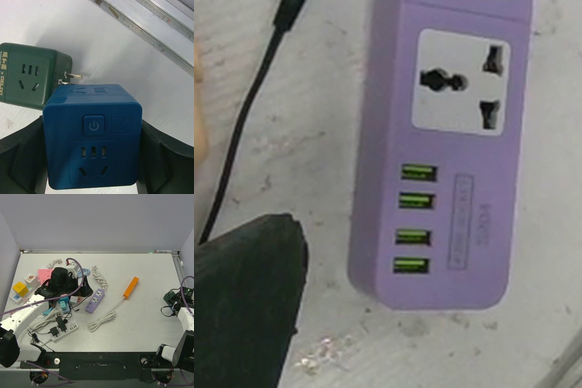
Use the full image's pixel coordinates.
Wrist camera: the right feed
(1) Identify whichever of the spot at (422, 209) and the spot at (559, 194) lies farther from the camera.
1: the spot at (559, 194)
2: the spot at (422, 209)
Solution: 1: the spot at (559, 194)
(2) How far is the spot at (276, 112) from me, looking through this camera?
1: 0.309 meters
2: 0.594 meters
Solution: 1: 0.309 meters
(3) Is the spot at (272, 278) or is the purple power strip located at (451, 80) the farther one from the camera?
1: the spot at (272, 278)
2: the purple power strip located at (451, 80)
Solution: 2: the purple power strip located at (451, 80)
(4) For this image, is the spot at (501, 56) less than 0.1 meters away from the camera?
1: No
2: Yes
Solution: 1: No
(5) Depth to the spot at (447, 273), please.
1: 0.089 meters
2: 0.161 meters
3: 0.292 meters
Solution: 3: 0.292 meters
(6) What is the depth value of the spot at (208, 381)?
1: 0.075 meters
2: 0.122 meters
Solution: 2: 0.122 meters
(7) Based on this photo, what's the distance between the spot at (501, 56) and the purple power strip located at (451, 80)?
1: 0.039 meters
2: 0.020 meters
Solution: 2: 0.020 meters
